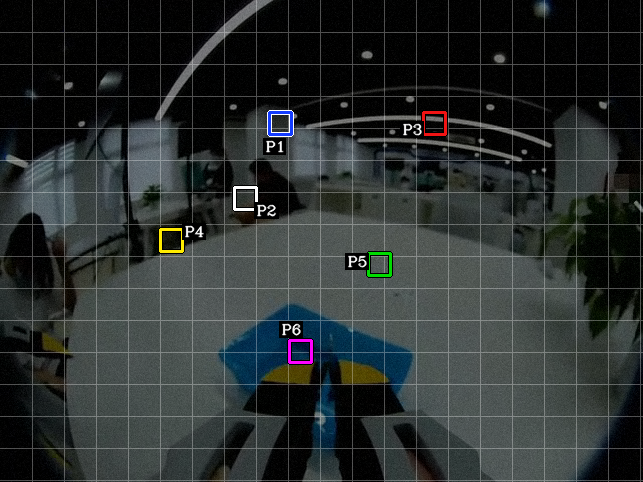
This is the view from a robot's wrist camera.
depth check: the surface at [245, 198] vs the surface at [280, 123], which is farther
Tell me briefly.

The farther one is the surface at [245, 198].

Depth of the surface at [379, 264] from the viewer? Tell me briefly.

Around 1.7 ft.

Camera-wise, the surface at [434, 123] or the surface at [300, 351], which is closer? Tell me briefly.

Should be the surface at [300, 351].

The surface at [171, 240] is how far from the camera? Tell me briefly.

About 6.8 ft.

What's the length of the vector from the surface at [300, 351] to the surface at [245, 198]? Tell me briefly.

Somewhere around 15.1 ft.

